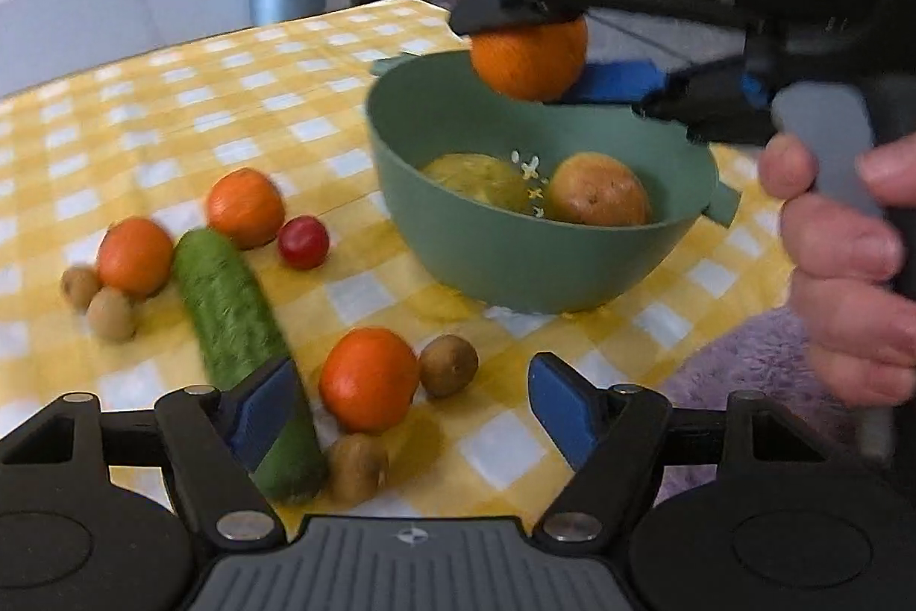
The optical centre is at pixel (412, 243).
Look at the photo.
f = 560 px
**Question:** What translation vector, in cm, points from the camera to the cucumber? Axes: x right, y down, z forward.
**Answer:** (-7.0, 3.7, 21.5)

